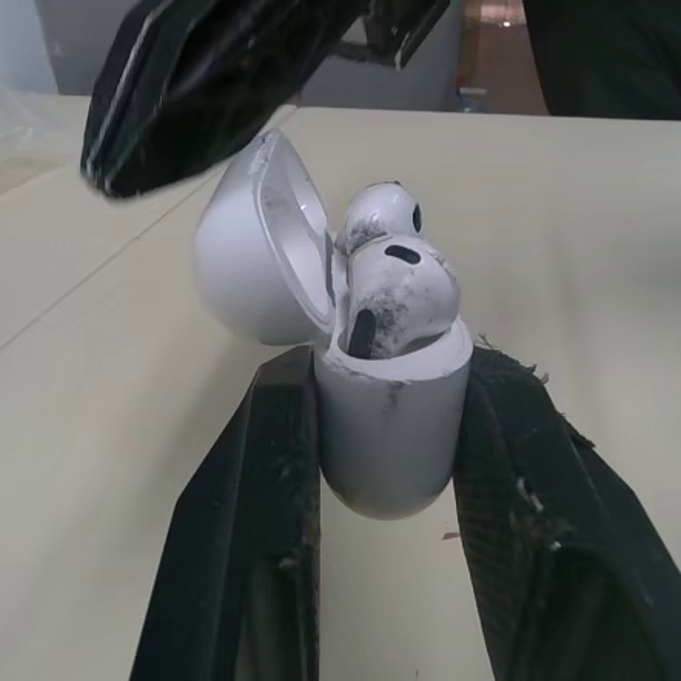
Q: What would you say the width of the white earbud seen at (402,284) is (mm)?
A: Approx. 14 mm.
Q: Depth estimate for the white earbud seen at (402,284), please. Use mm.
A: Approx. 76 mm.
